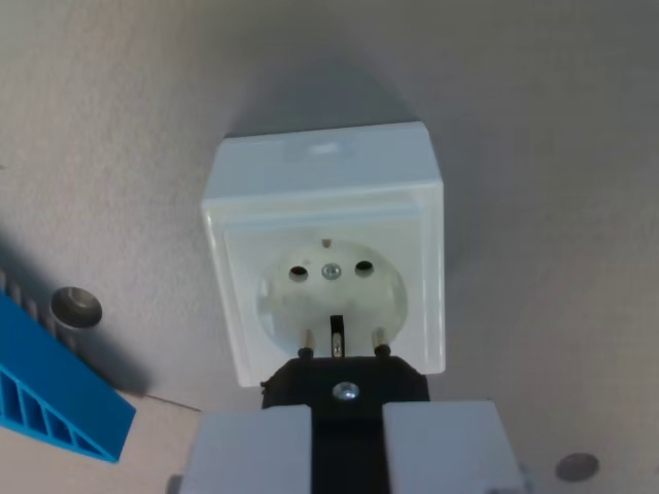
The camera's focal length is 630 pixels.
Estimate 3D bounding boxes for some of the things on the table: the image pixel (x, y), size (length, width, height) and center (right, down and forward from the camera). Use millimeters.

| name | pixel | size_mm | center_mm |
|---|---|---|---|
| white power socket | [304, 230] | [58, 56, 48] | [1, 0, 183] |

